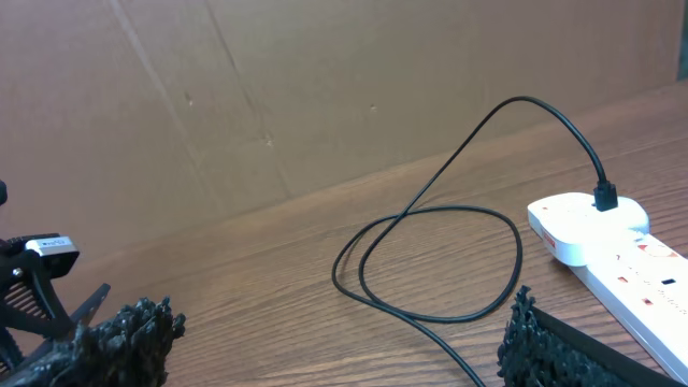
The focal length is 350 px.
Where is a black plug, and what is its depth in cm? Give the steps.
Pixel: (605, 191)
Edges: (602, 182), (608, 208)
Apparent size = √((608 - 602)² + (208 - 182)²) = 27 px
True size ≈ 2.1 cm
Distance = focal length × true size / apparent size = 350 × 2.1 / 27 = 27.2 cm
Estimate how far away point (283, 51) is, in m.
0.554
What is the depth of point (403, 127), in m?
0.596
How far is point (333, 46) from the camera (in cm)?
54.7
